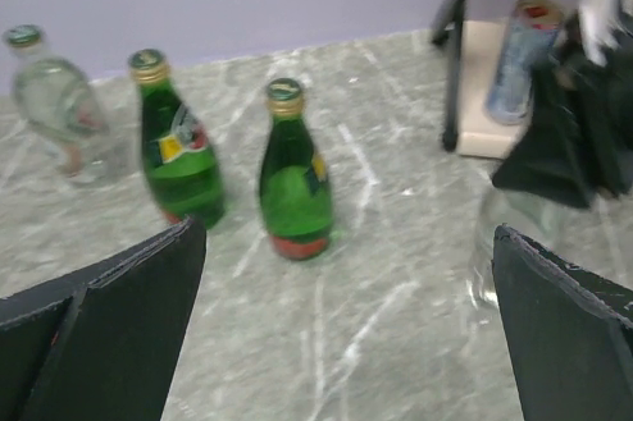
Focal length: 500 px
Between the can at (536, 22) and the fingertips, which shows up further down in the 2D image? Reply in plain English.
In the 2D image, the fingertips appear further down.
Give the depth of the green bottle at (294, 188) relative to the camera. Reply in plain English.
Approximately 404 mm.
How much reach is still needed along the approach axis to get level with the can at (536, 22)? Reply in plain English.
About 347 mm.
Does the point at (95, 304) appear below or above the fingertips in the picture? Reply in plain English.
The point at (95, 304) appears below the fingertips in the picture.
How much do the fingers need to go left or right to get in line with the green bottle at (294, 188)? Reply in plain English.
55 mm left to line up with the green bottle at (294, 188).
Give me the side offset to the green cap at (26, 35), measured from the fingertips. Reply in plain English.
I'd say 283 mm left.
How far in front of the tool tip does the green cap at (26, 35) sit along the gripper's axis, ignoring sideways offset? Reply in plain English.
The green cap at (26, 35) is 270 mm ahead.
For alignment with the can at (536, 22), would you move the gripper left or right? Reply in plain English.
Pretty sure it's right.
